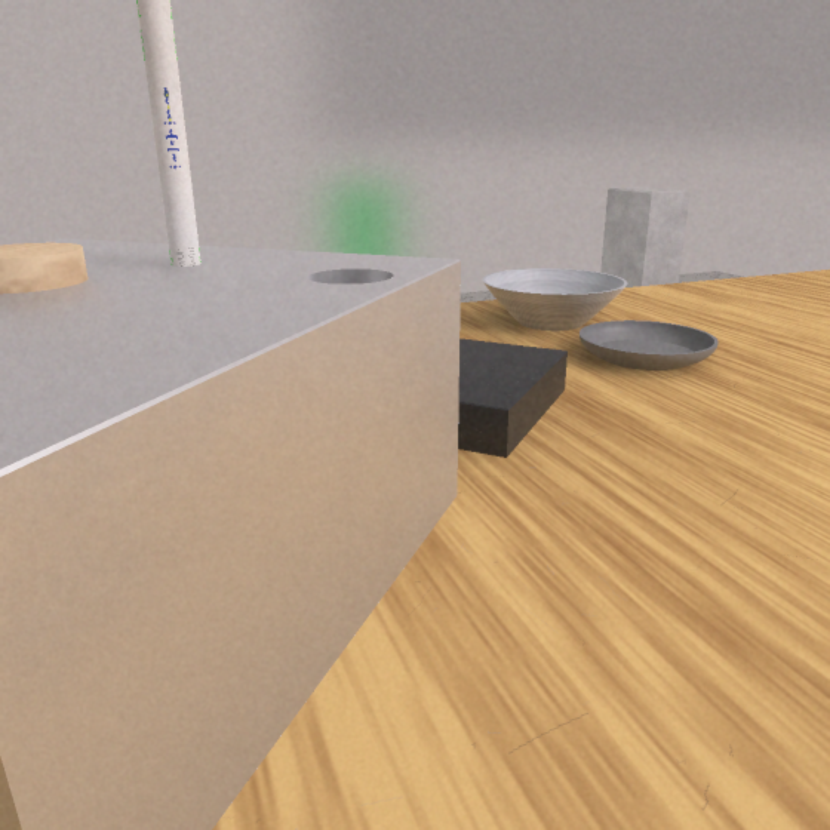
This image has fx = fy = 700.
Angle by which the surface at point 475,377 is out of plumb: 90 degrees
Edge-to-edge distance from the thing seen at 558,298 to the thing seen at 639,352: 1.4 cm
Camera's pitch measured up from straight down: 69 degrees
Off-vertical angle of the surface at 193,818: 0 degrees
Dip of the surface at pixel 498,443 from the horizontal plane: 89 degrees
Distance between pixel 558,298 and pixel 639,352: 5.4 cm
